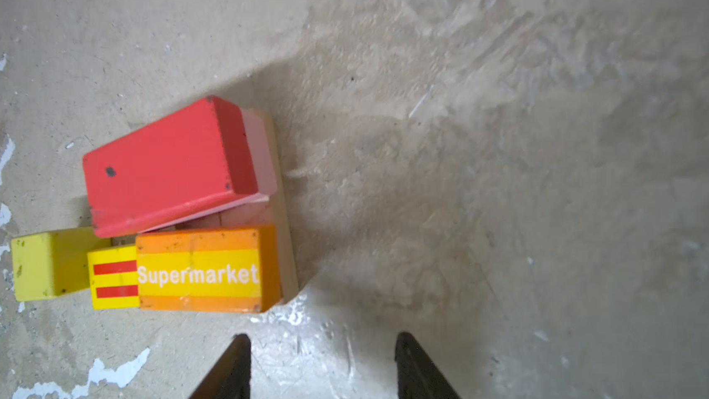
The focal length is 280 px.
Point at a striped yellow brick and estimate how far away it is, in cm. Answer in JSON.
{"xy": [115, 278], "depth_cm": 13.7}
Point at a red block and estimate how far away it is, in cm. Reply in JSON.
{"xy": [168, 167], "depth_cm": 8.9}
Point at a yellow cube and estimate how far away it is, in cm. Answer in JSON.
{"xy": [41, 264], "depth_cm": 13.2}
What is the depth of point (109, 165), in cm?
9.7
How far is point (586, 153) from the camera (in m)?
0.092
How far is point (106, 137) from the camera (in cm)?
16.0
